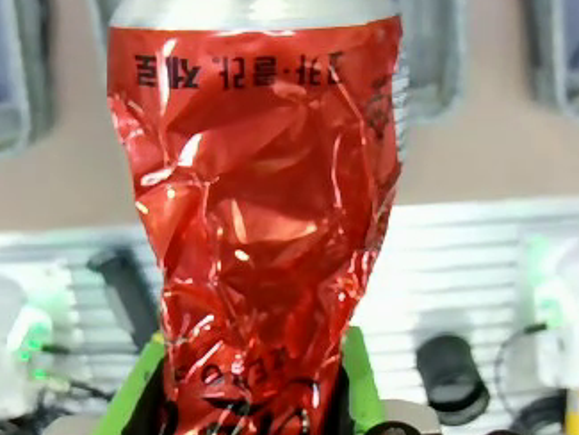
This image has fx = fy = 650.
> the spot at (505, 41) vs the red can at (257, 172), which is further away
the spot at (505, 41)
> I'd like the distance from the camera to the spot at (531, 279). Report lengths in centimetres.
81 centimeters
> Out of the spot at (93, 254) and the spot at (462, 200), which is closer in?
the spot at (462, 200)
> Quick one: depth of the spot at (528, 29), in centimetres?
55 centimeters
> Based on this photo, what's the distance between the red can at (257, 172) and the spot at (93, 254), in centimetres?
72 centimeters
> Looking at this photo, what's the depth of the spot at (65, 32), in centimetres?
55 centimeters
